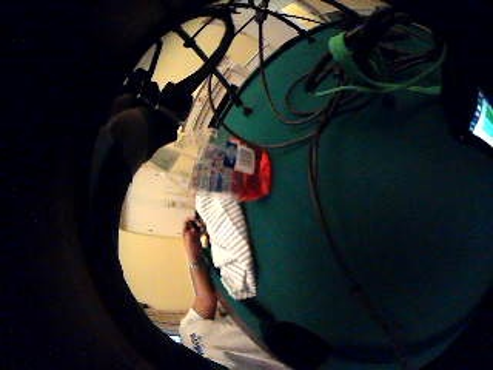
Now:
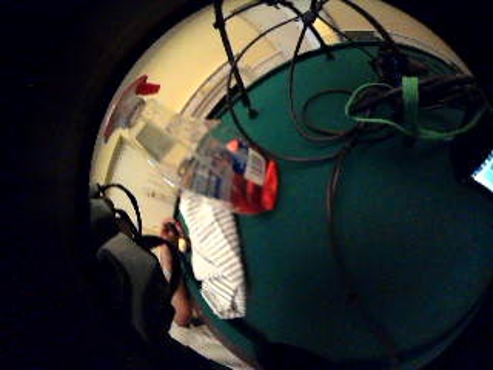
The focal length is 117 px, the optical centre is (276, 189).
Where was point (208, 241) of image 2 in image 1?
[221, 230]
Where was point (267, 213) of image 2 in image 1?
[265, 198]
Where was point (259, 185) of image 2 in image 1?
[251, 175]
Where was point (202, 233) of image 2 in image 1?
[215, 224]
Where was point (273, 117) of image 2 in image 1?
[264, 111]
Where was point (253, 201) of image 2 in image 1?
[249, 189]
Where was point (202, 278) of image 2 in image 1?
[220, 264]
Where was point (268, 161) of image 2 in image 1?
[259, 151]
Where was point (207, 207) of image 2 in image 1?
[217, 201]
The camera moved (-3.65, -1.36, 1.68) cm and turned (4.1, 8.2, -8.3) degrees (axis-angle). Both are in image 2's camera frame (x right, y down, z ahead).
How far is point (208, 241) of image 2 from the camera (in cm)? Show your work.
Match in image 1: (221, 230)
Lens distortion: too large to triangulate
Depth ≈ 18.8 cm
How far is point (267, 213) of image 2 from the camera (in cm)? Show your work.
Match in image 1: (265, 198)
Lens distortion: small
With the camera's turn undone = (265, 198) rotated by (-4.1, -8.2, 8.3) degrees = (246, 204)
Parallax in x = 246 - 267 = -21 px
Pixels from centre = 246 - 276 = -30 px
Depth = (focal length × move right - pixels from centre × move ahead) / parallax = (117 × (-3.65) - (-30) × 1.68) / (-21) = (-427.05 - (-50.4)) / (-21) = -376.65 / (-21) = 17.9 cm
